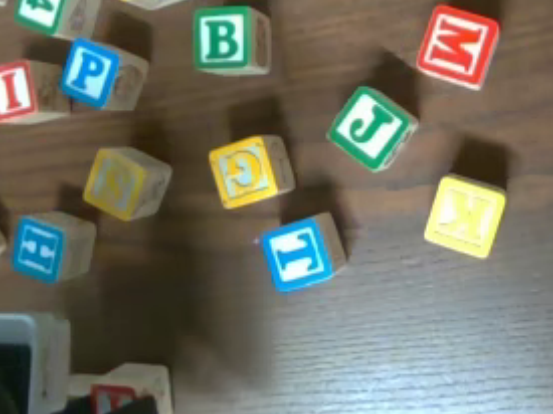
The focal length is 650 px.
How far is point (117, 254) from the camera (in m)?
0.378
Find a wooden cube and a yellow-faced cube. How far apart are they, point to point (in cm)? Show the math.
Wooden cube: pixel (127, 181), depth ≈ 34.0 cm
Yellow-faced cube: pixel (248, 163), depth ≈ 32.0 cm
Offset in the image plane ≈ 6.6 cm
Depth offset = 34.0 - 32.0 = 2.0 cm
Distance = √(offset in the image plane² + depth offset²) = √(6.6² + 2.0²) = 6.9 cm
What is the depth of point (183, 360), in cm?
37.1
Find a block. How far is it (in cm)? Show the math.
Pixel: (467, 210)
Opposite edges: (455, 250), (476, 181)
Apparent size = √((476 - 455)² + (250 - 181)²) = 72 px
True size ≈ 3.3 cm
Distance = focal length × true size / apparent size = 650 × 3.3 / 72 = 29.8 cm
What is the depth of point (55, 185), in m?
0.387
